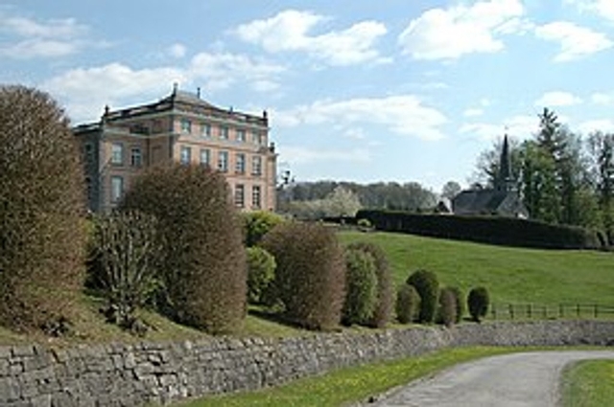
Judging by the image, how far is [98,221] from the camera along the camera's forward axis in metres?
17.8

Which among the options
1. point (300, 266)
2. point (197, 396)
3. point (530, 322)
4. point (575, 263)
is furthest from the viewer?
point (575, 263)

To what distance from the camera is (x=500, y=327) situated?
43156mm

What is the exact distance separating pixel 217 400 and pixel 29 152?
5.80 meters

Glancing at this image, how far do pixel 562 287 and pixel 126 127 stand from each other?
131 ft

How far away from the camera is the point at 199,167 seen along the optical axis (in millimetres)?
19453

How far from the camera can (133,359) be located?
14867 mm

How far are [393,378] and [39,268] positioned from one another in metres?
10.4

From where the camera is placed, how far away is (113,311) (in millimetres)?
16109

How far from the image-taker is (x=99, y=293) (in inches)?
705

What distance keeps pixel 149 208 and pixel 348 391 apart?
19.0ft

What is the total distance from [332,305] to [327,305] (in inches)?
11.9

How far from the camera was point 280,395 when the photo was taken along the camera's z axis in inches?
682

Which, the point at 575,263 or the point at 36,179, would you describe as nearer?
the point at 36,179

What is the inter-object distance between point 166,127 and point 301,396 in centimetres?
6195

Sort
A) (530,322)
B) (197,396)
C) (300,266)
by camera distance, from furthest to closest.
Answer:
(530,322) > (300,266) > (197,396)

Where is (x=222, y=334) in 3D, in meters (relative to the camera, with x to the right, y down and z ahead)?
(-1.83, 2.83, 18.64)

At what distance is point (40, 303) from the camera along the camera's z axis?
1365cm

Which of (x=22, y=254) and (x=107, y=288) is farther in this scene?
(x=107, y=288)

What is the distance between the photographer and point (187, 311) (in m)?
18.2

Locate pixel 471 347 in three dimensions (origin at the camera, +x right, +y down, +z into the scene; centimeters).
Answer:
(748, 654, 3931)

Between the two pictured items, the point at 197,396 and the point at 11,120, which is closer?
the point at 11,120

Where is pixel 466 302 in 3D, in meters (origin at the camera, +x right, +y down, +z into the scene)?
(8.43, 5.21, 45.62)
